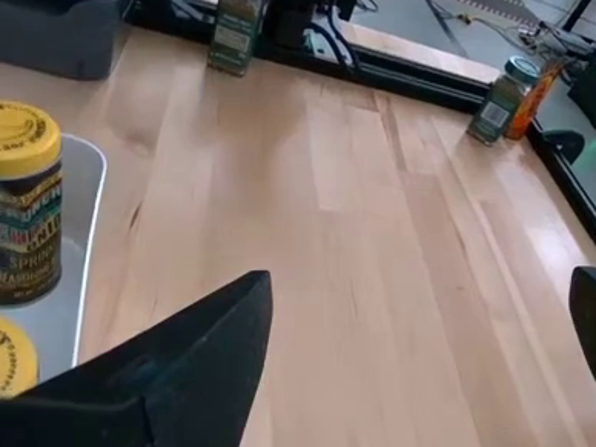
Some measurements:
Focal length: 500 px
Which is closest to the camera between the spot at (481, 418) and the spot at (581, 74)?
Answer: spot at (481, 418)
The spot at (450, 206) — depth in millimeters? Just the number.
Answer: 506
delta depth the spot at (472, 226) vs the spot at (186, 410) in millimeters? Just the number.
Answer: 418
